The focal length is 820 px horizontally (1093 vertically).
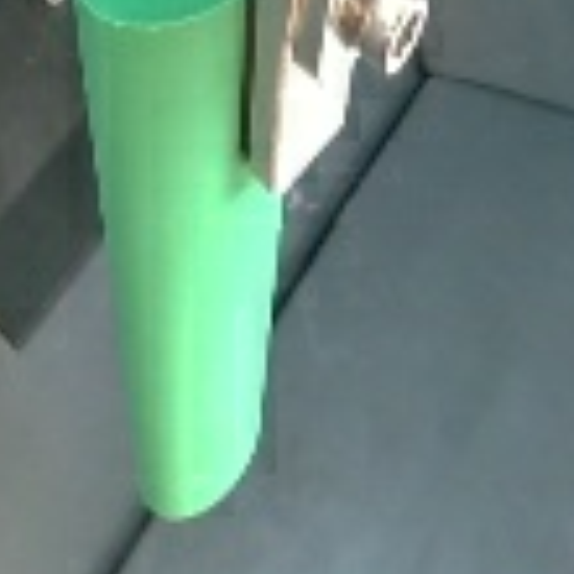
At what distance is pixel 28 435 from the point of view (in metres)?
0.379

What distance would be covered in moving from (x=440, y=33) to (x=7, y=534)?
37.1 centimetres

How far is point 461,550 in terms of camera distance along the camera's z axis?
0.464 metres

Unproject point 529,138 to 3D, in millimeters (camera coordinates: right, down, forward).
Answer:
(163, -77, 577)

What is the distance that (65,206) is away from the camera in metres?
0.358

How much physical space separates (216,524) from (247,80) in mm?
330

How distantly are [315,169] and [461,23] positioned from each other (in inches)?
5.31

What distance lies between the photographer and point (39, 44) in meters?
0.358

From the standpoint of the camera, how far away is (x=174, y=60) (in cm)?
11.6

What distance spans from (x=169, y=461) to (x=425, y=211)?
0.363 m

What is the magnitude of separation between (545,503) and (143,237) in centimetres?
39.4

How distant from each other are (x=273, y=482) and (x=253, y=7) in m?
0.349

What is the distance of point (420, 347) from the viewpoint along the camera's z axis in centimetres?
50.1

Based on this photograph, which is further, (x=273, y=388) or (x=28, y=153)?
(x=273, y=388)

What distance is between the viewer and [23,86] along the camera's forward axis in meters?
0.354

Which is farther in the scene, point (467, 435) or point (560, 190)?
point (560, 190)

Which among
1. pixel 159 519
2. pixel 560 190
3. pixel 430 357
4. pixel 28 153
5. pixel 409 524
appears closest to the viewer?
pixel 28 153

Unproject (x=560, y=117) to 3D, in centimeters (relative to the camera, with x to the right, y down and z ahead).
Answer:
(18.8, -8.9, 58.9)

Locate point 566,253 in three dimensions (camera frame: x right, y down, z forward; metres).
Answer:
(0.177, -0.017, 0.550)

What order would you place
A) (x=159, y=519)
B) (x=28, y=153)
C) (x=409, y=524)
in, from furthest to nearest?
(x=409, y=524), (x=159, y=519), (x=28, y=153)

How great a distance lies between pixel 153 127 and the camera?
4.89 inches

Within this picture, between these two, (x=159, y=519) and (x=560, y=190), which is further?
(x=560, y=190)

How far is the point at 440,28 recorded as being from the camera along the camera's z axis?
562 millimetres
